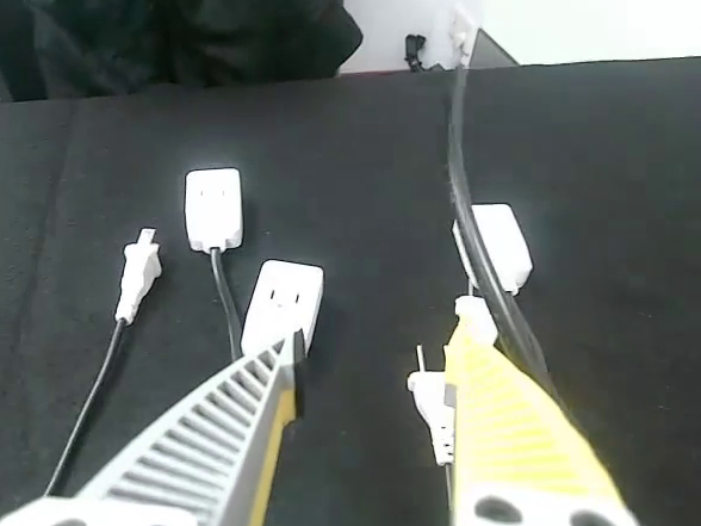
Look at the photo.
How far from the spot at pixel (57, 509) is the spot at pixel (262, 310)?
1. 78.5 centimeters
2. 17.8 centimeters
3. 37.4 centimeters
2. 17.8 centimeters
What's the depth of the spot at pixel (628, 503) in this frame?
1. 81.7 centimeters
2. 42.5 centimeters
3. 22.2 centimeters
3. 22.2 centimeters
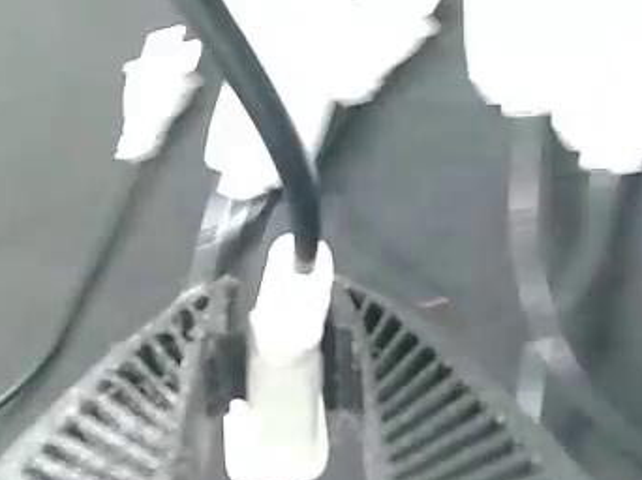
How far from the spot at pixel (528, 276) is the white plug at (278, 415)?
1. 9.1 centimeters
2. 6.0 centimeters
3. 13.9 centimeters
3. 13.9 centimeters
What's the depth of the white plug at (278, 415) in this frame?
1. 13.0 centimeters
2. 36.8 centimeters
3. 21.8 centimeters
1. 13.0 centimeters
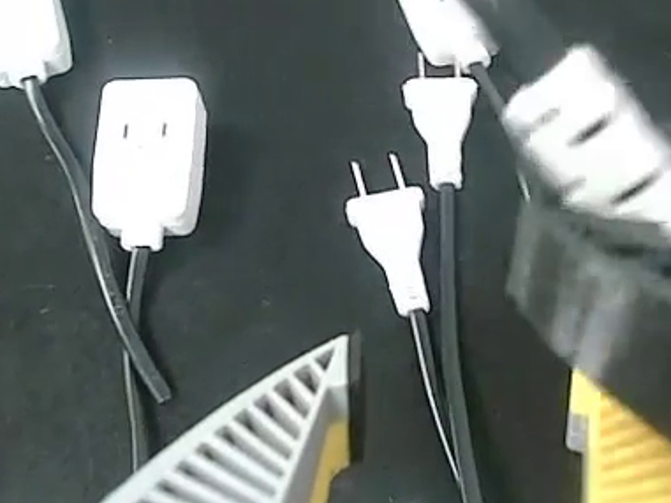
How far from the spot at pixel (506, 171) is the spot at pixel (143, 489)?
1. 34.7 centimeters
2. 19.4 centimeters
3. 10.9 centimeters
2. 19.4 centimeters
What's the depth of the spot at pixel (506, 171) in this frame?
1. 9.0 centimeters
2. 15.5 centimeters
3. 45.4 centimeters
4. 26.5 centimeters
4. 26.5 centimeters
